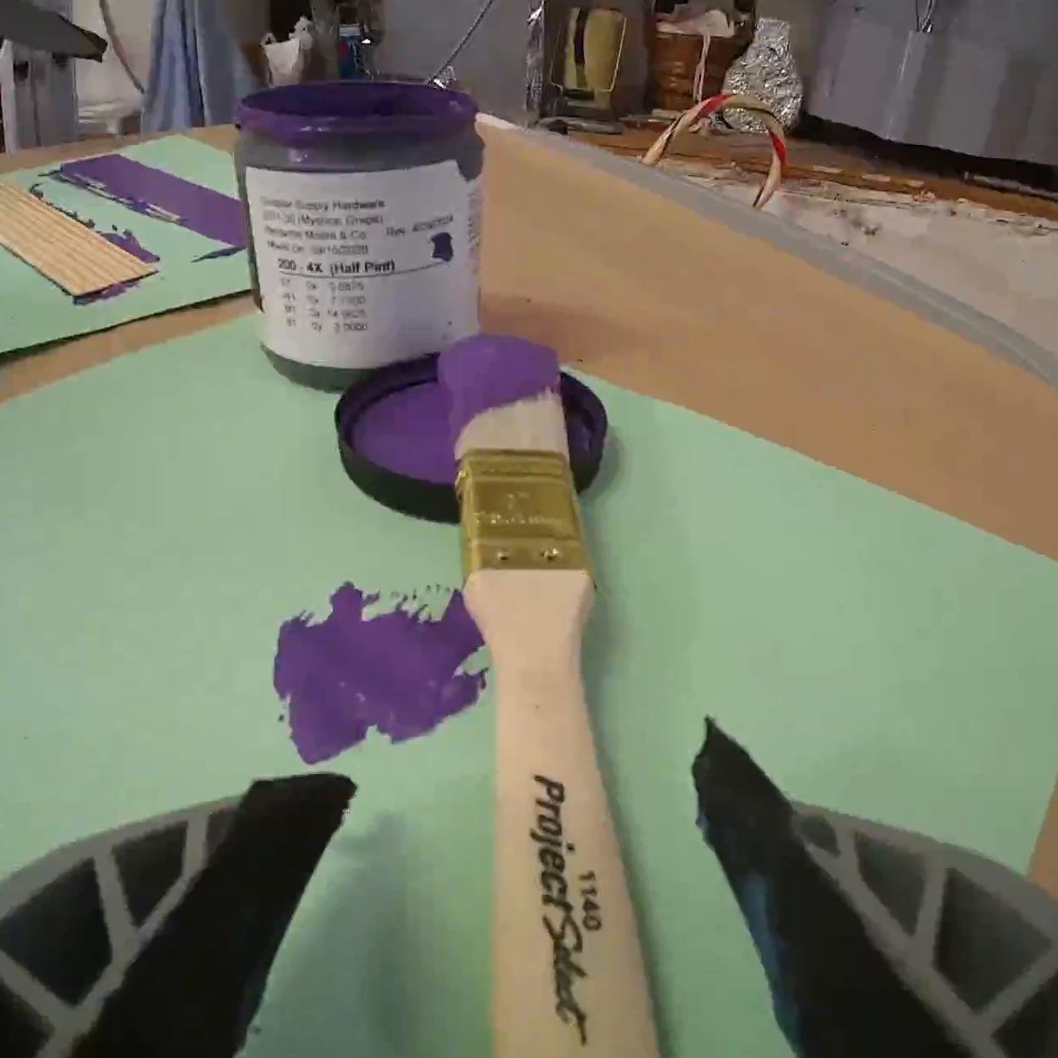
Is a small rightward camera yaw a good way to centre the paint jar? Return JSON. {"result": "no"}
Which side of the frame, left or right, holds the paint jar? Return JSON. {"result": "left"}
